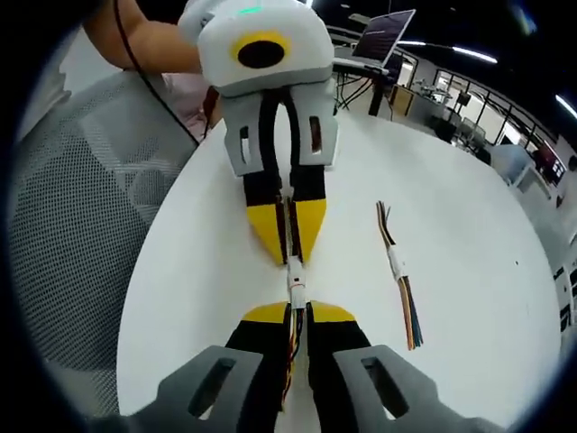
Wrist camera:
**Question:** What's the straight distance from the connectors near <296, 285> over to the spot at <156, 252>?
**Answer:** 12.9 cm.

**Question:** What's the straight distance from the spot at <294, 137> over to the white connector near <399, 271>?
**Answer:** 13.9 cm.

**Question:** What's the straight distance from the spot at <254, 163> over to the spot at <306, 138>?
**Answer:** 3.9 cm.

**Question:** What's the straight distance from the spot at <143, 191> over to the spot at <220, 85>?
**Answer:** 17.3 cm.

**Question:** depth of the connectors near <296, 285>
**Answer:** 13.4 cm.

**Question:** How far away from the viewer does the white connector near <399, 271> sit?
**Answer:** 14.5 cm.

